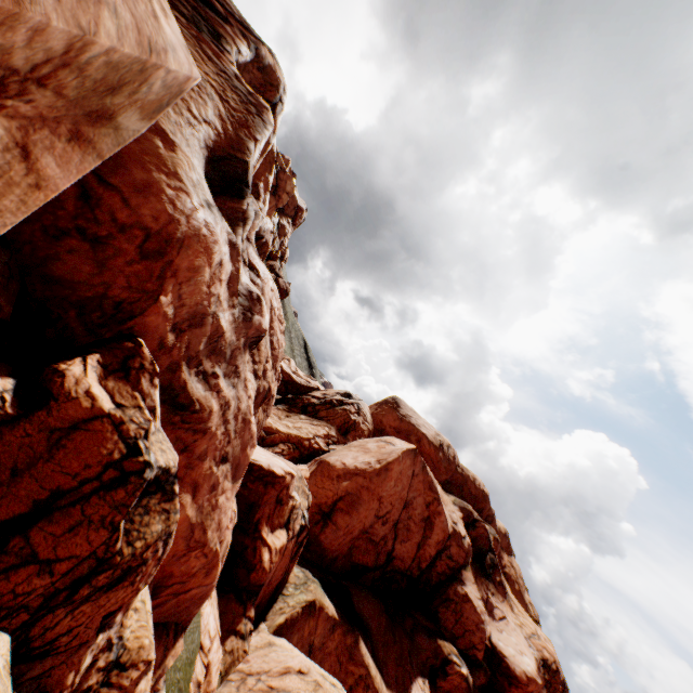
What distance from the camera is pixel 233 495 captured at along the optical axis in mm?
6508

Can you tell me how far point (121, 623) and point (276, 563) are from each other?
13541 mm

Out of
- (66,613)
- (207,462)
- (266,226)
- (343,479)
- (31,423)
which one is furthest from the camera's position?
(343,479)

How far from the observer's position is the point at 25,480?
2498 mm

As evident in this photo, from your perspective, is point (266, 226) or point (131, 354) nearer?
point (131, 354)

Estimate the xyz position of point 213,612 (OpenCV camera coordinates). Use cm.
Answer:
(-419, 839, 1094)

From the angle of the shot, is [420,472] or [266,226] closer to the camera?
[266,226]

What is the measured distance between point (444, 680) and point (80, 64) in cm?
3599

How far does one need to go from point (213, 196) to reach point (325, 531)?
79.5 ft

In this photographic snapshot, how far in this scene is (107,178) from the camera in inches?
115

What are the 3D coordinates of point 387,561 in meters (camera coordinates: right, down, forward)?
(3.56, 18.85, 30.39)

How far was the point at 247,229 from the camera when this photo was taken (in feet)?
18.5

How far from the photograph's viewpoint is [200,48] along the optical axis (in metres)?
4.76

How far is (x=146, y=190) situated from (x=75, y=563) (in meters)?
3.12

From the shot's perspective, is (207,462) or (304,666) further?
(304,666)

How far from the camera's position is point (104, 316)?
3.25m

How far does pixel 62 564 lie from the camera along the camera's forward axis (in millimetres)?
2580

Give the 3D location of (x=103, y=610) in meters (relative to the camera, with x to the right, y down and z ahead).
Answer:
(-2.21, 2.40, 3.15)

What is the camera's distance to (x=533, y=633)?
120ft

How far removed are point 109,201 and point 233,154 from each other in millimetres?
2294

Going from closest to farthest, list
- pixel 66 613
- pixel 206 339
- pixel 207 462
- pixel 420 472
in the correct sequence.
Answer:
pixel 66 613 < pixel 206 339 < pixel 207 462 < pixel 420 472

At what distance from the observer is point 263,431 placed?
36.5 meters

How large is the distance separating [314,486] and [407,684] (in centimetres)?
1338
